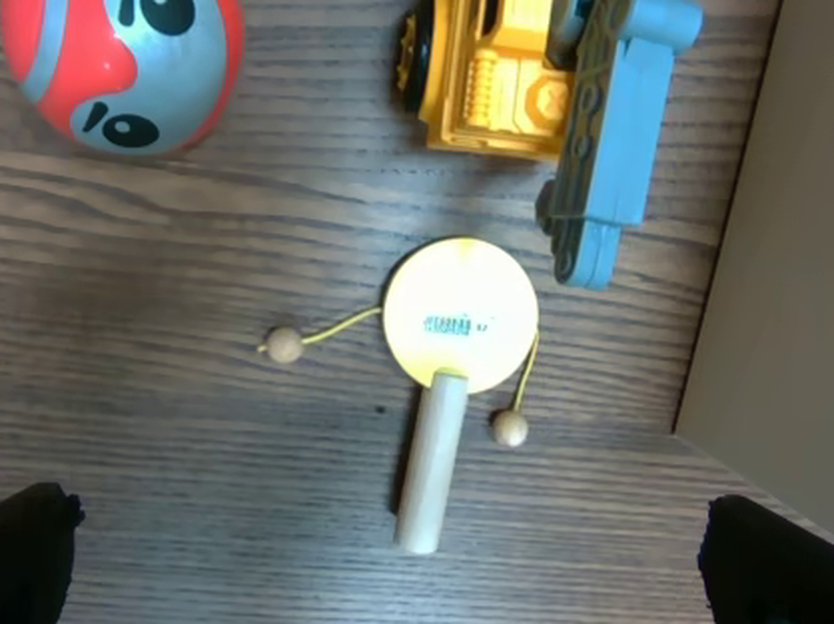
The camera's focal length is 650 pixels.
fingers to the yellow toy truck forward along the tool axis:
8.8 cm
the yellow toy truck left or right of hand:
Right
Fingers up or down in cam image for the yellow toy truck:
Up
